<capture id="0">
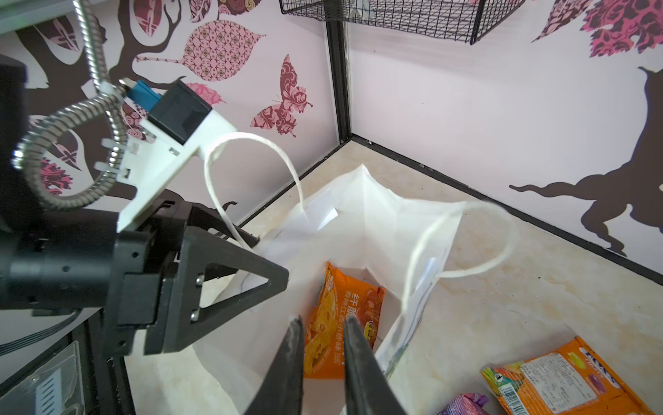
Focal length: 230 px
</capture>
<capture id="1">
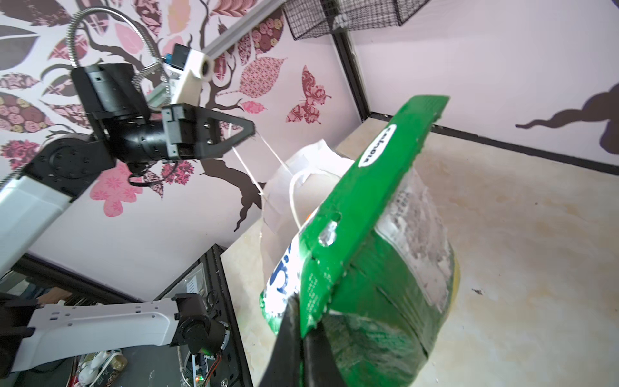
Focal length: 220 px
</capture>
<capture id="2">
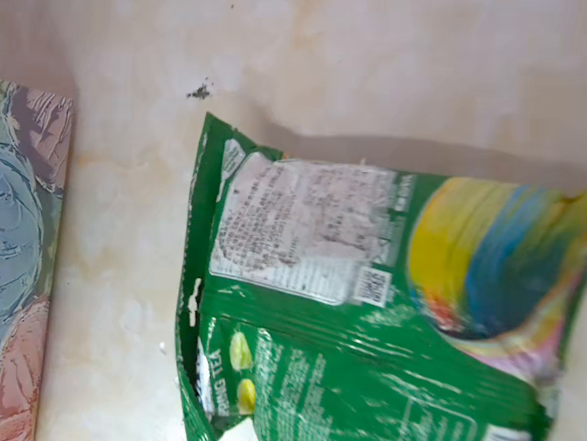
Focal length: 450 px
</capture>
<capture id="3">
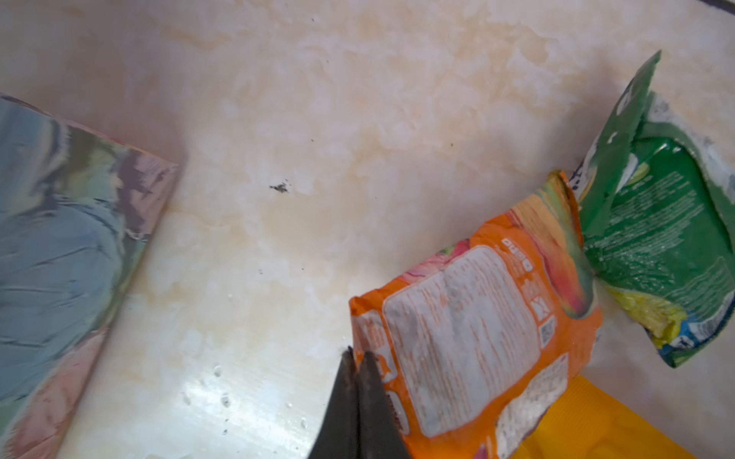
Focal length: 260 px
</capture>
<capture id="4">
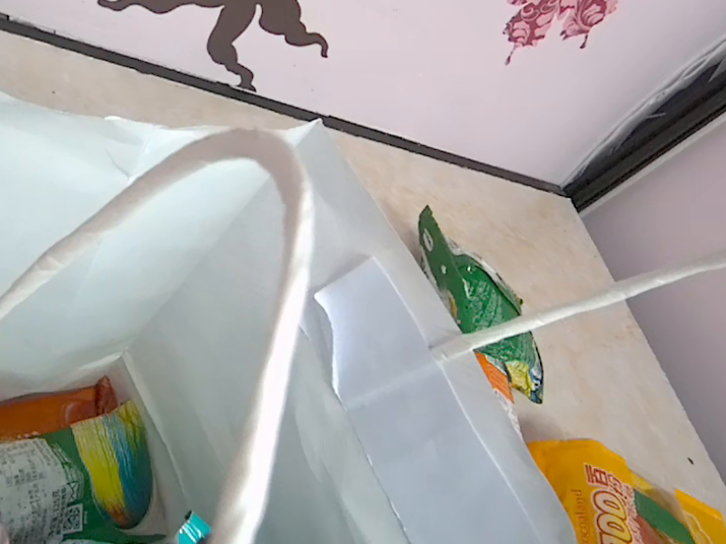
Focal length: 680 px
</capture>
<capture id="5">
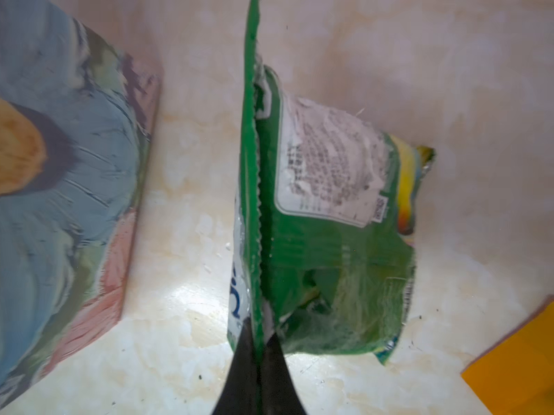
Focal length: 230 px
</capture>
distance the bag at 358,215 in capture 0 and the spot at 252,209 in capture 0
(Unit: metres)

0.451 m

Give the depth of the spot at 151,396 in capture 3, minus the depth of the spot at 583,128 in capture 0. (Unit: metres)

-0.197 m

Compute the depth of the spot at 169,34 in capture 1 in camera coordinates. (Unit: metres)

0.515 m

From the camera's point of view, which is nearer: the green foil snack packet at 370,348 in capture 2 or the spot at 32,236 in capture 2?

the green foil snack packet at 370,348 in capture 2

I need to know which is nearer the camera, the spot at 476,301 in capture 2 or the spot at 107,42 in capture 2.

the spot at 476,301 in capture 2

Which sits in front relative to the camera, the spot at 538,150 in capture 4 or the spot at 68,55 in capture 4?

the spot at 68,55 in capture 4

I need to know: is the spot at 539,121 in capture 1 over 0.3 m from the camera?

yes

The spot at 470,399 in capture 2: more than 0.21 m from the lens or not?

no

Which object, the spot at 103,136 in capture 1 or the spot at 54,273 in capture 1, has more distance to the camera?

the spot at 54,273 in capture 1

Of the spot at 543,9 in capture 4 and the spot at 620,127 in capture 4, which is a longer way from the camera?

the spot at 620,127 in capture 4

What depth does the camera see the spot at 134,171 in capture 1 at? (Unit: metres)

0.331 m

